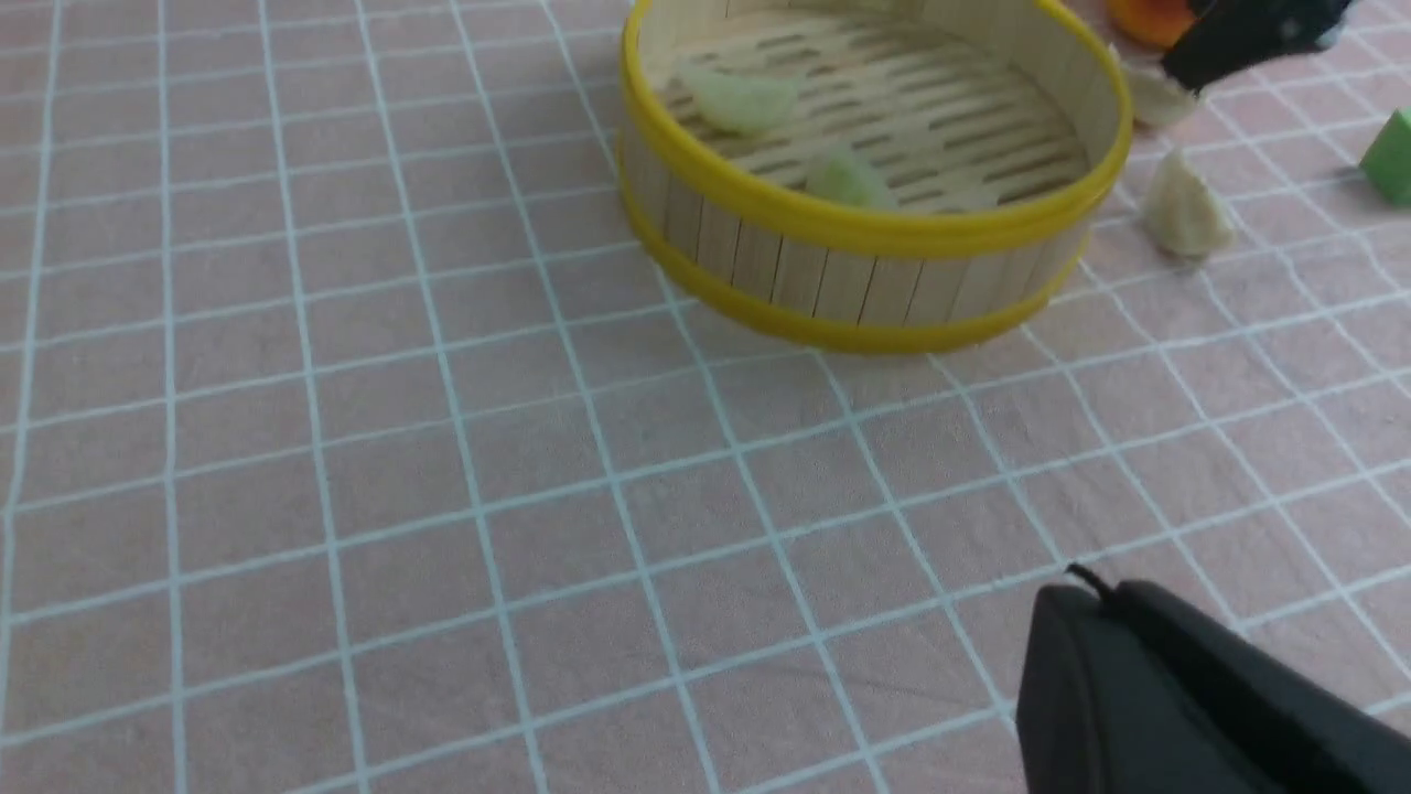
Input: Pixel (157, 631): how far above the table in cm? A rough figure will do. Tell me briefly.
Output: Relative to the table, the height of pixel (157, 631) is 0 cm.
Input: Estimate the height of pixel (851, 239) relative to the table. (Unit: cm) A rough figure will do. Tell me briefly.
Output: Measured up from the table, pixel (851, 239) is at 6 cm.
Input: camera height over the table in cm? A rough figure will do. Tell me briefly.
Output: The lens's height over the table is 30 cm.
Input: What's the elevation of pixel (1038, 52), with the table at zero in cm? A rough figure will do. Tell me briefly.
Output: Pixel (1038, 52) is 5 cm above the table.
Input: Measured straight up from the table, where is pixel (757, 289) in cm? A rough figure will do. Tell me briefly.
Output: Pixel (757, 289) is 2 cm above the table.
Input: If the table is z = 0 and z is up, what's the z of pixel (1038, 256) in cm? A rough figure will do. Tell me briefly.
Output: Measured up from the table, pixel (1038, 256) is at 4 cm.
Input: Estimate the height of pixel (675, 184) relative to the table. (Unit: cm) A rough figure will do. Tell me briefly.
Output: Relative to the table, the height of pixel (675, 184) is 5 cm.
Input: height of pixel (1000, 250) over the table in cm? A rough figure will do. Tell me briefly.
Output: Measured up from the table, pixel (1000, 250) is at 5 cm.
